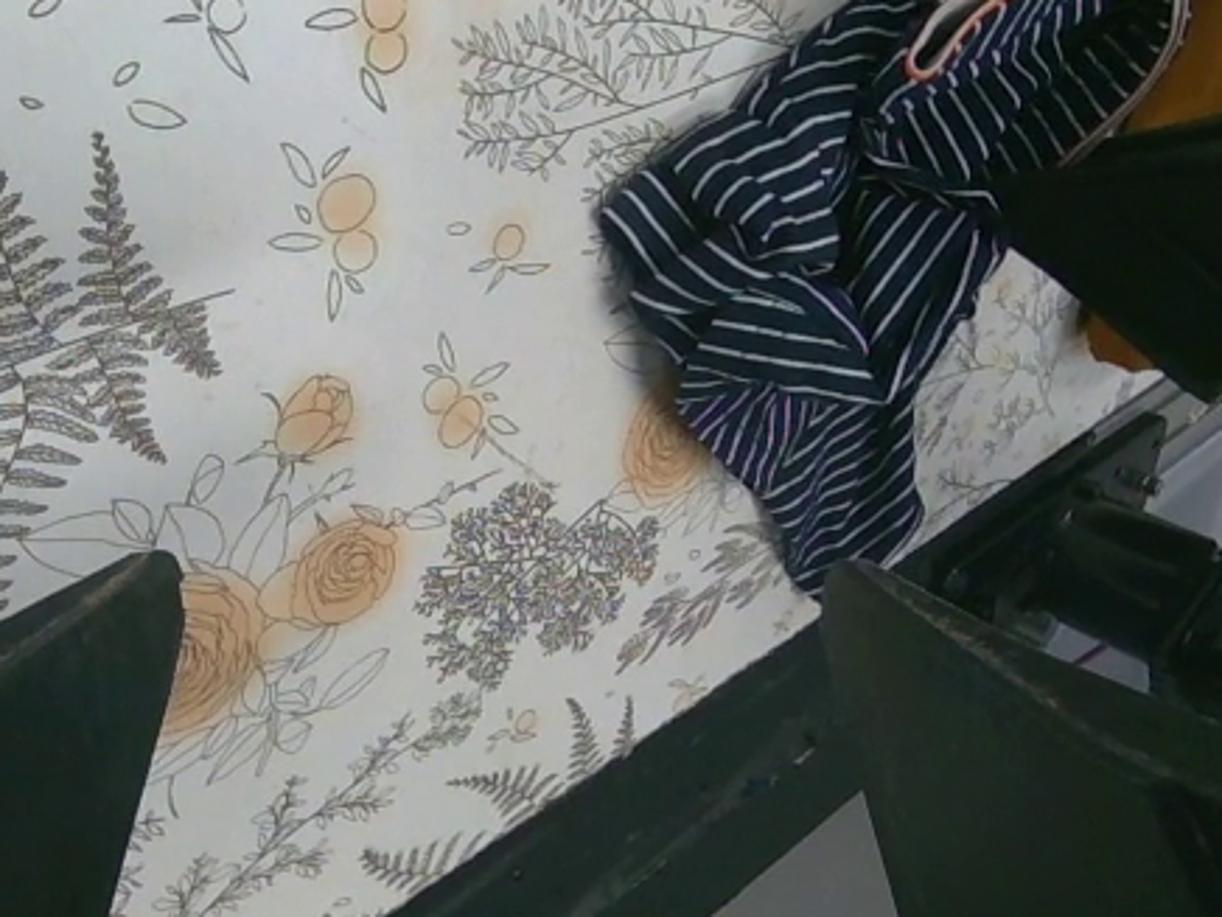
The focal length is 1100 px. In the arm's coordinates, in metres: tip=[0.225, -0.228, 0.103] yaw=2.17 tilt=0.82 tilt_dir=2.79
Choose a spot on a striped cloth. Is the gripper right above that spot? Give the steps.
Striped cloth: at (802, 248)
Where the gripper would land: (205, 396)
Offset right in the image ≈ 0.131 m
Offset up in the image ≈ 0.015 m
Image right, in the arm's axes = (cos(yaw), sin(yaw)) = (cos(2.17), sin(2.17)) = (-0.564, 0.826)
Image up, in the arm's axes = (-sin(yaw), cos(yaw)) = (-0.826, -0.564)
Move = offset right × image right + offset up × image up = 0.131 × (-0.564, 0.826) + 0.015 × (-0.826, -0.564) = (-0.086, 0.100) m
Target = tip + move = (0.225, -0.228) + (-0.086, 0.100) = (0.139, -0.128) m
Length of the move = √((-0.086)² + 0.100²) = 0.132 m
Lined up (within 0.02 m)? 0.132 ≥ 0.02, so no
